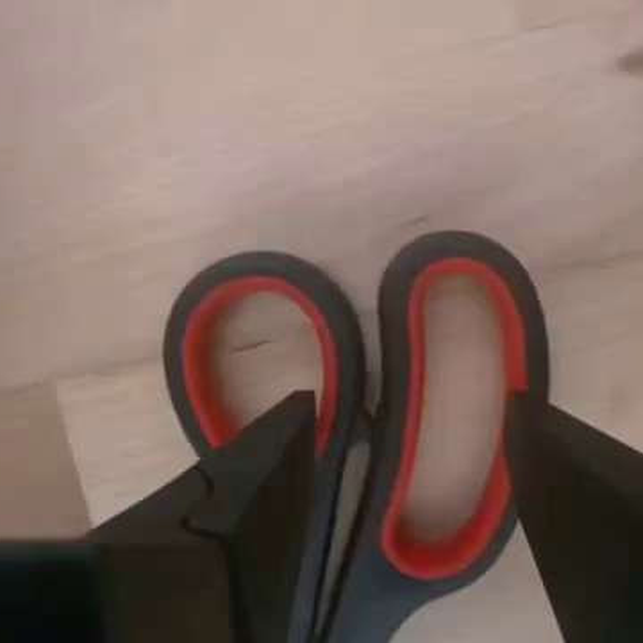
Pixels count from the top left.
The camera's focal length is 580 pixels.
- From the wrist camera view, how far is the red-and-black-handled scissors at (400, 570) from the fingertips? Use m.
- It's 0.032 metres.
